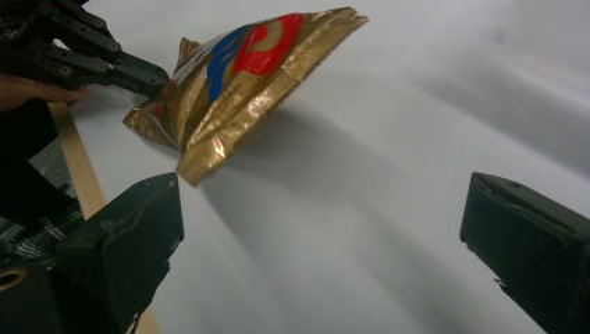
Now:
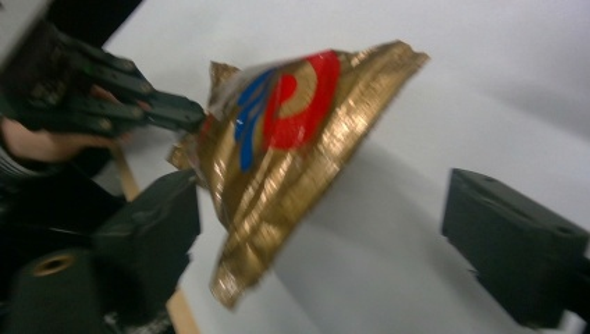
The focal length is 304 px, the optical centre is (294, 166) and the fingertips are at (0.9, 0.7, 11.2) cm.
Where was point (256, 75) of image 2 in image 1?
[232, 31]
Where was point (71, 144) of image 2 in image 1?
[19, 92]
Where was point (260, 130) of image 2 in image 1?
[230, 69]
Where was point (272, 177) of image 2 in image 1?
[237, 92]
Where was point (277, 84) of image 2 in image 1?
[251, 32]
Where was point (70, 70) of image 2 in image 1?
[37, 13]
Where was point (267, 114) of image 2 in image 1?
[240, 54]
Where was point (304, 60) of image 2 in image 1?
[273, 19]
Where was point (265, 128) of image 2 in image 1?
[235, 66]
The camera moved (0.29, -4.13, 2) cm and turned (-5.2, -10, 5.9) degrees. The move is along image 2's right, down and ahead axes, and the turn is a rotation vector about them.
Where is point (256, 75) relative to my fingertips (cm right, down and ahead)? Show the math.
In image 1: (232, 31)
Lens distortion: small
Corrected for the turn = (232, 31) rotated by (5.2, 10, -5.9) degrees = (269, 5)
Parallax in y = 5 − 75 = -70 px
Pixels from centre = 5 − 166 = -161 px
Depth = (focal length × move down − pixels from centre × move ahead) ÷ parallax = (304 × (-4.13) − (-161) × 2) ÷ (-70) = (-1255.52 − (-322)) ÷ (-70) = -933.52 ÷ (-70) = 13.3 cm
Right of the camera = (x − centre x) × depth ÷ focal length = (256 − 294) × 13.3 ÷ 304 = -1.7 cm
Down from the camera = (y − centre y) × depth ÷ focal length = (75 − 166) × 13.3 ÷ 304 = -4.0 cm
From the fingertips = (right, down, depth) − fingertips = (-1.7, -4.0, 13.3) − (0.9, 0.7, 11.2) = (-2.6, -4.7, 2.1) cm
Between the fingers? no
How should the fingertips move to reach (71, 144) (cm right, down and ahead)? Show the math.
In image 1: (19, 92)
Lens distortion: small
Corrected for the turn = (19, 92) rotated by (5.2, 10, -5.9) degrees = (92, 97)
Parallax in y = 97 − 144 = -47 px
Pixels from centre = 97 − 166 = -69 px
Depth = (focal length × move down − pixels from centre × move ahead) ÷ parallax = (304 × (-4.13) − (-69) × 2) ÷ (-47) = (-1255.52 − (-138)) ÷ (-47) = -1117.52 ÷ (-47) = 23.8 cm
Right of the camera ≈ -17.7 cm
Down from the camera ≈ -1.8 cm
From the fingertips = (right, down, depth) − fingertips = (-17.7, -1.8, 23.8) − (0.9, 0.7, 11.2) = (-18.6, -2.5, 12.6) cm
Between the fingers? no
